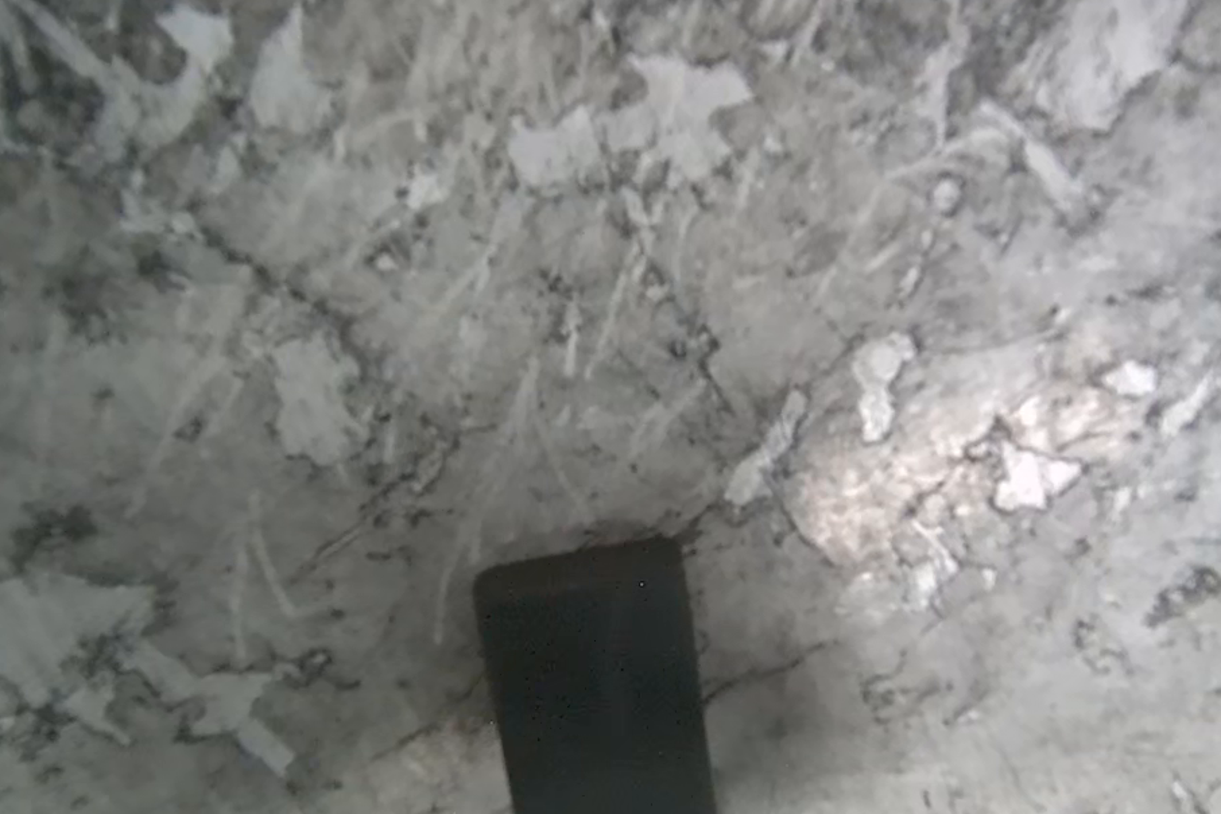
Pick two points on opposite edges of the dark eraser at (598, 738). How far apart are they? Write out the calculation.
Physical size ≈ 2.4 cm
Edge pixels: (503, 756), (703, 719)
Size in the image = sqrt((703 - 503)^2 + (756 - 719)^2) = 203 px
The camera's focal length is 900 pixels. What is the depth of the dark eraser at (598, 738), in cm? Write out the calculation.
Depth = focal length * physical size / size in the image = 900 * 2.4 / 203 = 10.6 cm
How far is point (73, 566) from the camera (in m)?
0.103
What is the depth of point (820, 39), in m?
0.095
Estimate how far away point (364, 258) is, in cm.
9.7
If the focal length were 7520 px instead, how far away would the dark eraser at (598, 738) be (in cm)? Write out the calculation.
Depth = focal length * physical size / size in the image = 7520 * 2.4 / 203 = 88.9 cm
